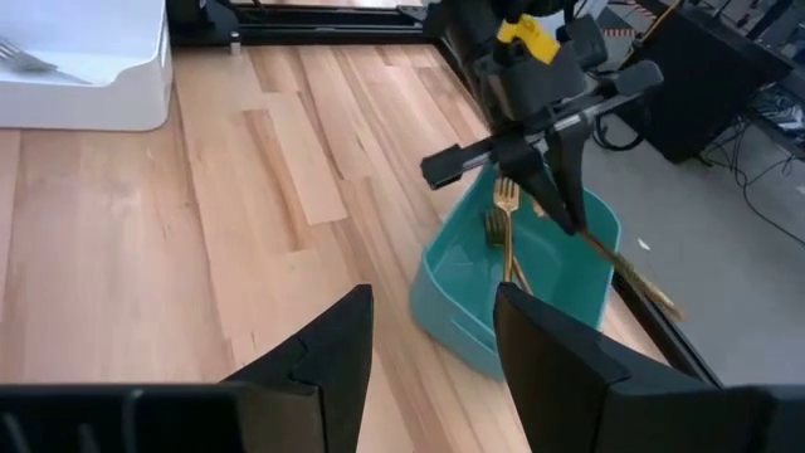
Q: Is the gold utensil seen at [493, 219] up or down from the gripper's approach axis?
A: For pointing at the gold utensil seen at [493, 219], the required vertical shift in the gripper's frame is down.
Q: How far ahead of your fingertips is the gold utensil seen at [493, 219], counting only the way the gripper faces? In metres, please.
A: The gripper's remaining advance to be level with the gold utensil seen at [493, 219] is 0.310 m.
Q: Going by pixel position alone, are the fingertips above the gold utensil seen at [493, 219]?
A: No.
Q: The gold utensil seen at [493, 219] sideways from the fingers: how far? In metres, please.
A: The lateral shift required before the jaws line up with the gold utensil seen at [493, 219] is 0.088 m right.
